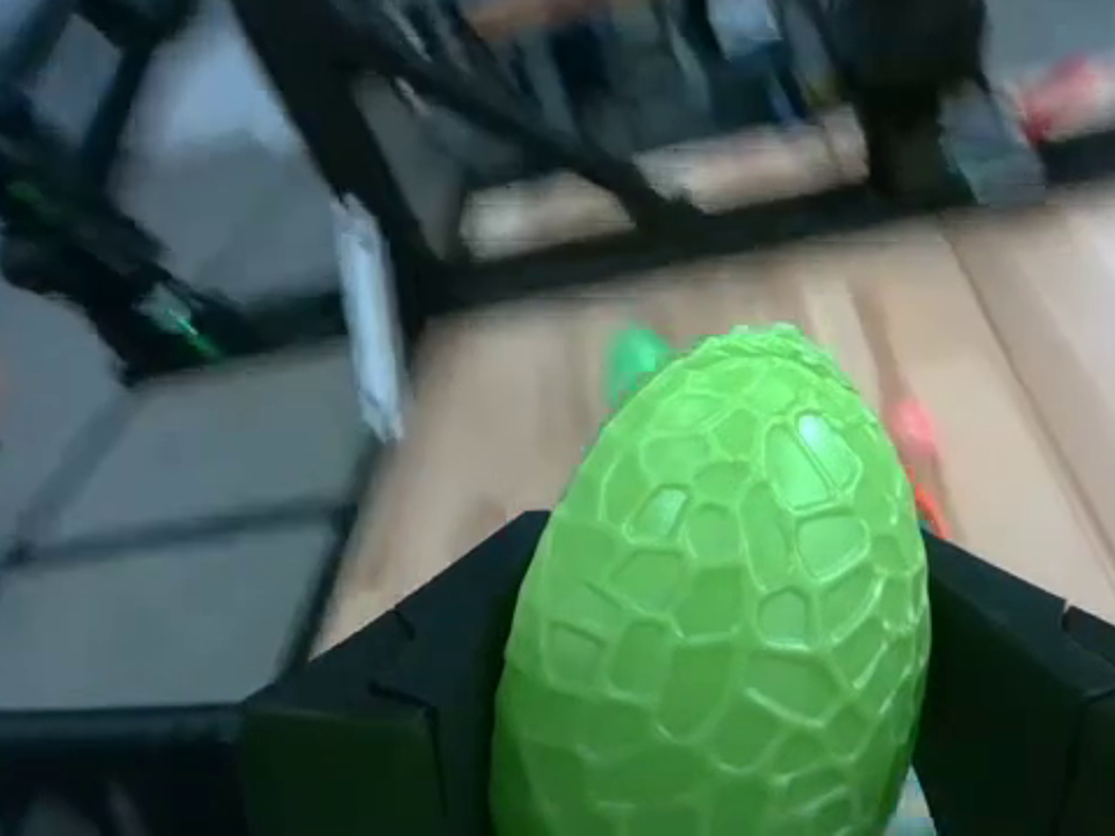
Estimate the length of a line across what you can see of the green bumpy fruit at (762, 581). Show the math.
Real size ≈ 4.2 cm
Edge pixels: (526, 581), (925, 581)
Size in the image = 925 - 526 = 399 px
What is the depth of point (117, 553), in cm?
164.6
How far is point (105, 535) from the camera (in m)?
1.703
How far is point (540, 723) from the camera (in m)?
0.071
